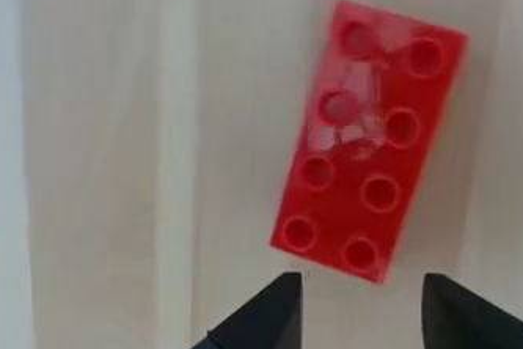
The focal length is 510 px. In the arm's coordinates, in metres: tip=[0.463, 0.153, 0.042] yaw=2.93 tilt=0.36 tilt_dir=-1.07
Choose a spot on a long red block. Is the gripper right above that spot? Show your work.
Long red block: pixel (366, 140)
Spot straight below the gripper: (368, 287)
Offset right in the picture: about 0.000 m
Offset up in the picture: about 0.035 m
Picture right, in the arm's axes = (cos(yaw), sin(yaw)) = (cos(2.93), sin(2.93)) = (-0.978, 0.210)
Picture up, in the arm's axes = (-sin(yaw), cos(yaw)) = (-0.210, -0.978)
Move = offset right * picture right + offset up * picture up = 0.000 * (-0.978, 0.210) + 0.035 * (-0.210, -0.978) = (-0.007, -0.034) m
Target = tip + move = (0.463, 0.153) + (-0.007, -0.034) = (0.456, 0.119) m
Distance to move = sqrt((-0.007)^2 + (-0.034)^2) = 0.035 m
Lined up (within 0.02 m)? 0.035 >= 0.02, so no
